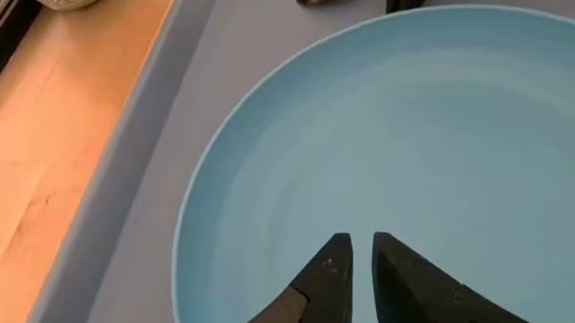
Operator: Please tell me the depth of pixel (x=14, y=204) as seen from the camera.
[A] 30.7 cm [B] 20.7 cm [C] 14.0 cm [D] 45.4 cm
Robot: A
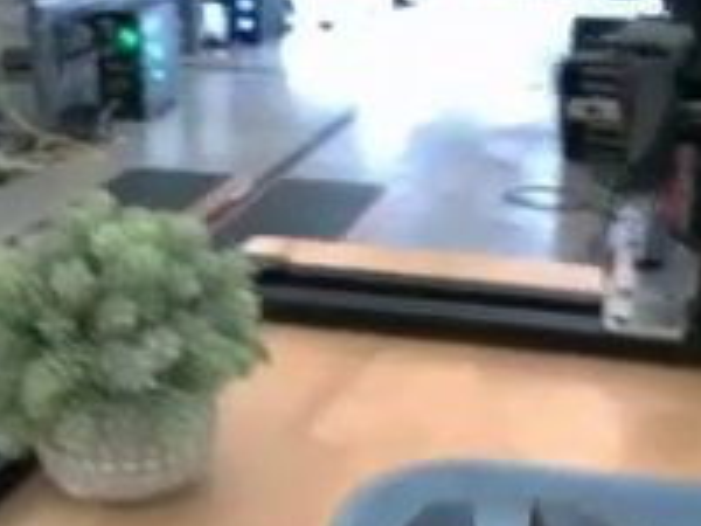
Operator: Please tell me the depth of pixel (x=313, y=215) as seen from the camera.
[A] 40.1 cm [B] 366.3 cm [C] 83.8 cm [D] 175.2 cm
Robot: B
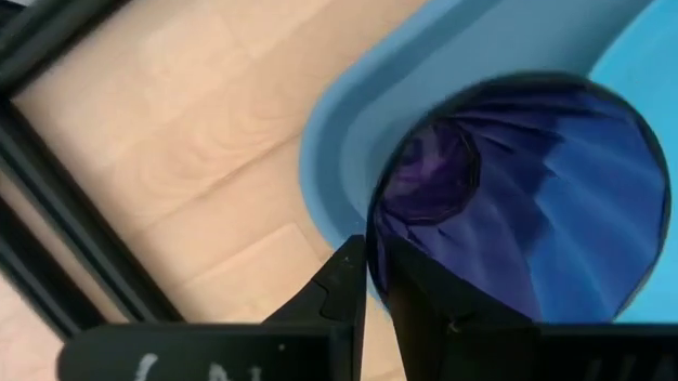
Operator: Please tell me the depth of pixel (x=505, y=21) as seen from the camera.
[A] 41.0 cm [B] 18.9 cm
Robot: B
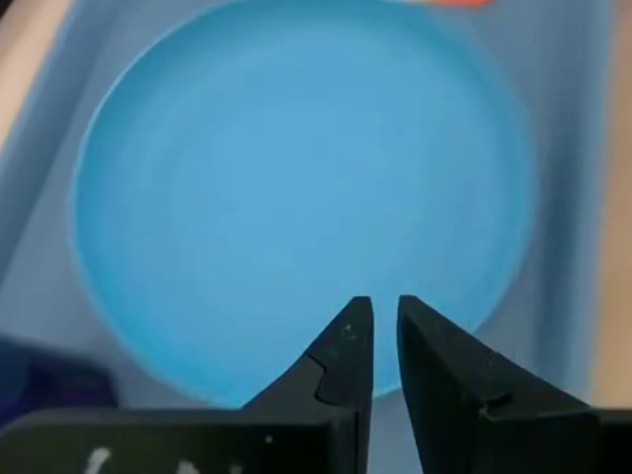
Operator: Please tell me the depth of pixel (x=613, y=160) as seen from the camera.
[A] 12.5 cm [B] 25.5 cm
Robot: B
